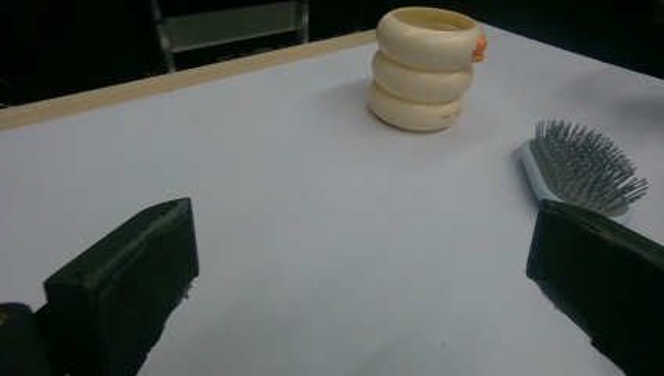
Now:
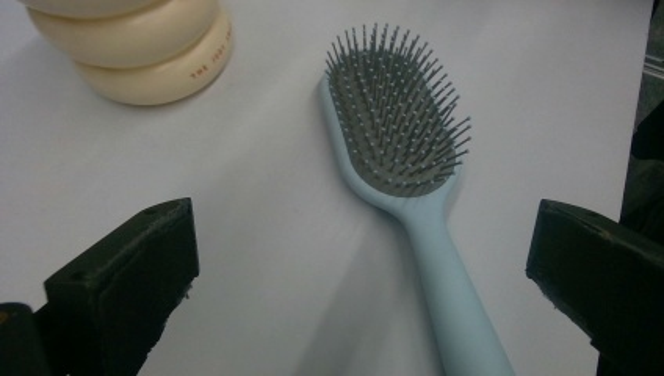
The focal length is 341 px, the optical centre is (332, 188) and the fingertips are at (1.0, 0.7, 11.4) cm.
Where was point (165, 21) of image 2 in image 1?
[440, 83]
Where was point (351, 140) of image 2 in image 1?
[547, 174]
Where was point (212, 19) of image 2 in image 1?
[459, 95]
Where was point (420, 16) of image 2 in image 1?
[604, 122]
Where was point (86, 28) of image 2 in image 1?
[394, 67]
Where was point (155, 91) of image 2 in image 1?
[412, 118]
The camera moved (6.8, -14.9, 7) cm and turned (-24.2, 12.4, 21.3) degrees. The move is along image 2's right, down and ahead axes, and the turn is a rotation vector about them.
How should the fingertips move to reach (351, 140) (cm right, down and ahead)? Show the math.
Same point in image 1: (547, 174)
Lens distortion: small
Corrected for the turn = (547, 174) rotated by (24.2, -12.4, -21.3) degrees = (433, -41)
Disparity in y = -41 − 140 = -181 px
Pixels from centre = -41 − 188 = -229 px
Depth = (focal length × move down − pixels from centre × move ahead) ÷ disparity = (341 × (-14.9) − (-229) × 7) ÷ (-181) = (-5080.9 − (-1603)) ÷ (-181) = -3477.9 ÷ (-181) = 19.2 cm
Right of the camera = (x − centre x) × depth ÷ focal length = (351 − 332) × 19.2 ÷ 341 = 1.1 cm
Down from the camera = (y − centre y) × depth ÷ focal length = (140 − 188) × 19.2 ÷ 341 = -2.7 cm
Offset = (right, down, depth) − fingertips = (1.1, -2.7, 19.2) − (1.0, 0.7, 11.4) = (0.1, -3.4, 7.8) cm
Would closing now pinch that exact spot? no
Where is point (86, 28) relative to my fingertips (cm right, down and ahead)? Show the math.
Same point in image 1: (394, 67)
Lens distortion: small
Corrected for the turn = (394, 67) rotated by (24.2, -12.4, -21.3) degrees = (232, -140)
Disparity in y = -140 − 28 = -168 px
Pixels from centre = -140 − 188 = -328 px
Depth = (focal length × move down − pixels from centre × move ahead) ÷ disparity = (341 × (-14.9) − (-328) × 7) ÷ (-168) = (-5080.9 − (-2296)) ÷ (-168) = -2784.9 ÷ (-168) = 16.6 cm
Right of the camera = (x − centre x) × depth ÷ focal length = (86 − 332) × 16.6 ÷ 341 = -12.0 cm
Down from the camera = (y − centre y) × depth ÷ focal length = (28 − 188) × 16.6 ÷ 341 = -7.8 cm
Offset = (right, down, depth) − fingertips = (-12.0, -7.8, 16.6) − (1.0, 0.7, 11.4) = (-13.0, -8.5, 5.2) cm
Would closing now pinch that exact spot? no
